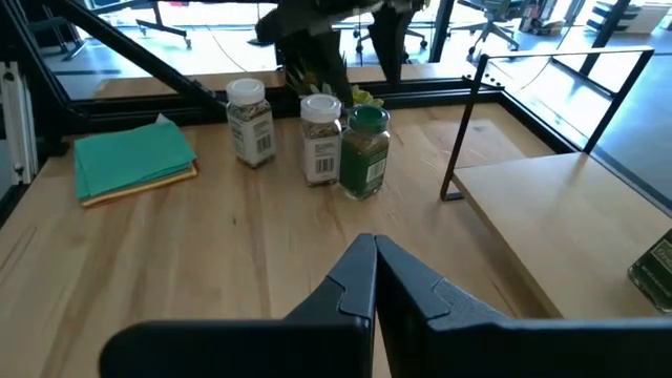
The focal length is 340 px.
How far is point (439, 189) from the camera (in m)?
0.444
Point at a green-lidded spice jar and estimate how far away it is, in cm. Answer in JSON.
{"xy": [364, 146], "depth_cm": 37.0}
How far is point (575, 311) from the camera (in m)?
0.272
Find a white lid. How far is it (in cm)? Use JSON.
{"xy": [320, 105], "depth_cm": 37.6}
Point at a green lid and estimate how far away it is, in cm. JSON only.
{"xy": [370, 117], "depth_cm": 36.4}
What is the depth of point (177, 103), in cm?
54.2
